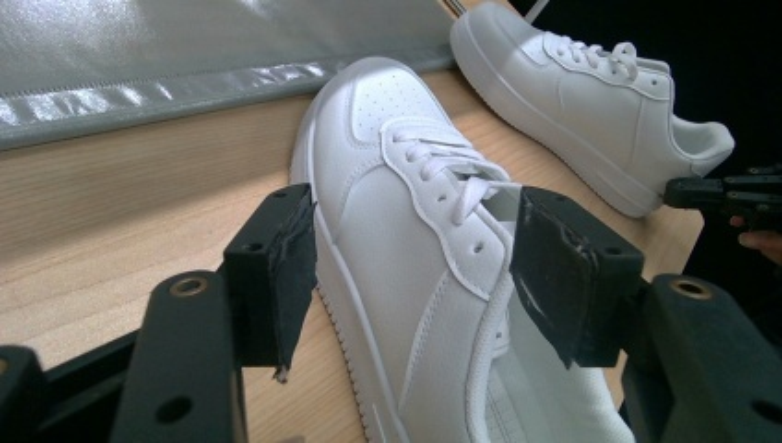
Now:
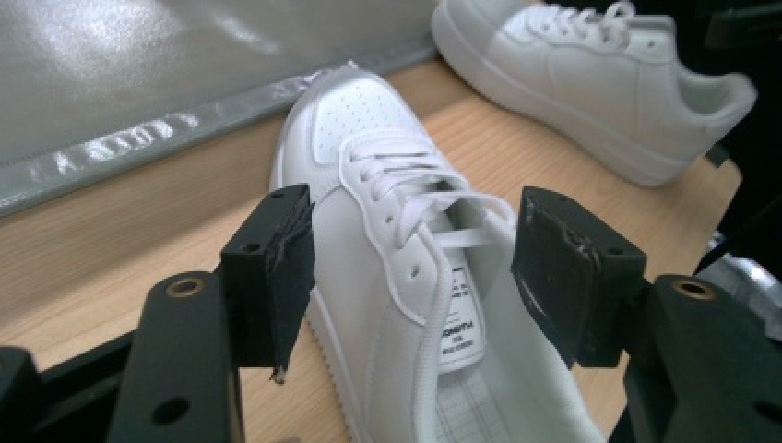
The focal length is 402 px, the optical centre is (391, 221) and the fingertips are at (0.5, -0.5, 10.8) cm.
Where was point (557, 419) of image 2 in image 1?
[583, 415]
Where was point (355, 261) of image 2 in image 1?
[400, 237]
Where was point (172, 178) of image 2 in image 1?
[189, 139]
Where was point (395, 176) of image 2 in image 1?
[442, 160]
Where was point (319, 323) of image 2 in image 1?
[344, 304]
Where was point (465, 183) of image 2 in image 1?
[506, 176]
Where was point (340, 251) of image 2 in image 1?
[383, 227]
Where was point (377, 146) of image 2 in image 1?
[419, 132]
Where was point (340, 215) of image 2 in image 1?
[383, 191]
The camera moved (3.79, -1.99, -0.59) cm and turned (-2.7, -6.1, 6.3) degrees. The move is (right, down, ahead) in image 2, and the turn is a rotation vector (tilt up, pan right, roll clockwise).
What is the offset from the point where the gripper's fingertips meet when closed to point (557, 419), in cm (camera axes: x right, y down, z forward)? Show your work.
In image 1: (583, 415)
Lens distortion: small
Corrected for the turn = (583, 415) rotated by (2.7, 6.1, -6.3) degrees = (654, 378)
Parallax in x = 654 - 557 = 97 px
Pixels from centre = 654 - 391 = 263 px
Depth = (focal length * move right - pixels from centre * move ahead) / parallax = (402 * 3.79 - 263 * (-0.59)) / 97 = (1523.58 - (-155.17)) / 97 = 1678.75 / 97 = 17.3 cm
Right of the camera ≈ 7.3 cm
Down from the camera ≈ 8.6 cm
Offset = (right, down, depth) - fingertips = (7.3, 8.6, 17.3) - (0.5, -0.5, 10.8) = (6.8, 9.1, 6.5) cm
Would closing now pinch that exact spot? no
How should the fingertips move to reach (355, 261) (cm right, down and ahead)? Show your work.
In image 1: (400, 237)
Lens distortion: small
Corrected for the turn = (400, 237) rotated by (2.7, 6.1, -6.3) degrees = (444, 215)
Parallax in x = 444 - 355 = 89 px
Pixels from centre = 444 - 391 = 53 px
Depth = (focal length * move right - pixels from centre * move ahead) / parallax = (402 * 3.79 - 53 * (-0.59)) / 89 = (1523.58 - (-31.27)) / 89 = 1554.85 / 89 = 17.5 cm
Right of the camera = (x - centre x) * depth / focal length = (355 - 391) * 17.5 / 402 = -1.6 cm
Down from the camera = (y - centre y) * depth / focal length = (261 - 221) * 17.5 / 402 = 1.7 cm
Offset = (right, down, depth) - fingertips = (-1.6, 1.7, 17.5) - (0.5, -0.5, 10.8) = (-2.1, 2.2, 6.7) cm
Would closing now pinch that exact spot? no
